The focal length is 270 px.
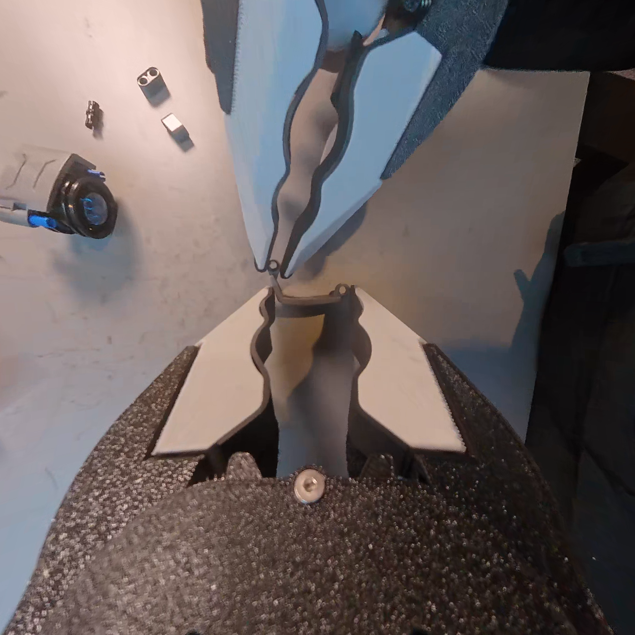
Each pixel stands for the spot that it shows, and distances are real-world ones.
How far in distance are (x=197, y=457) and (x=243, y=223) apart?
0.14m

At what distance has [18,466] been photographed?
137 mm

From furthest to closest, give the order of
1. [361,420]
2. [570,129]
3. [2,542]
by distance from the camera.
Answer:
[570,129] → [2,542] → [361,420]

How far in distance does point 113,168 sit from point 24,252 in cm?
6.8

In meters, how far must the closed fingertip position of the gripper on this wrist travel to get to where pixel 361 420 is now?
0.09

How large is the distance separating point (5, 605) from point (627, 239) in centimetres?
34.6

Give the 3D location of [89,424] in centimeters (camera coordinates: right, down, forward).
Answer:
(-12.2, 5.7, 14.3)

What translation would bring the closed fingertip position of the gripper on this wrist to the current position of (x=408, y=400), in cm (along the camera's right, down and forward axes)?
(2.6, 3.8, -7.8)

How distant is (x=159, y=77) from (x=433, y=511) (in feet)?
0.79

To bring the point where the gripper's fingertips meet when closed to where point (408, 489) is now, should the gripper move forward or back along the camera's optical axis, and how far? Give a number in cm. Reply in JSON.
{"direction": "back", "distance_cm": 10.1}

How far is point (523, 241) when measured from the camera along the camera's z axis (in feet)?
0.59

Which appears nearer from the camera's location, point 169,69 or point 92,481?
point 92,481

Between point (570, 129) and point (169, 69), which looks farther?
point (570, 129)

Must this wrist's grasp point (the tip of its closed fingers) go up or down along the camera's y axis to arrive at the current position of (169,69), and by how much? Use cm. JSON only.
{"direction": "up", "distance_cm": 14.2}

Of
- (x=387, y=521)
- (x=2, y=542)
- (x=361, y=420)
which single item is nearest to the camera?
(x=387, y=521)

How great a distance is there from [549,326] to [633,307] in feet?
0.14

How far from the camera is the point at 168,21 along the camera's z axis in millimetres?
172

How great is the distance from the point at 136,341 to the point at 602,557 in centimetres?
24.5

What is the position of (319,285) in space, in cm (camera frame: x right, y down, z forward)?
(0.1, -1.9, 16.4)

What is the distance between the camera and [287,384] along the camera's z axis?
155 millimetres

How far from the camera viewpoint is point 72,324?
147 millimetres

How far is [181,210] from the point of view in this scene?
0.526 ft

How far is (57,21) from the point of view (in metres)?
0.16

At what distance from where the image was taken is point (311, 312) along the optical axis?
6.35 inches

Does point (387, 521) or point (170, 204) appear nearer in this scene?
point (387, 521)

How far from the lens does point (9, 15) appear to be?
0.16 m

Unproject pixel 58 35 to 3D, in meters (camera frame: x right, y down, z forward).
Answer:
(-0.159, -0.173, 0.164)
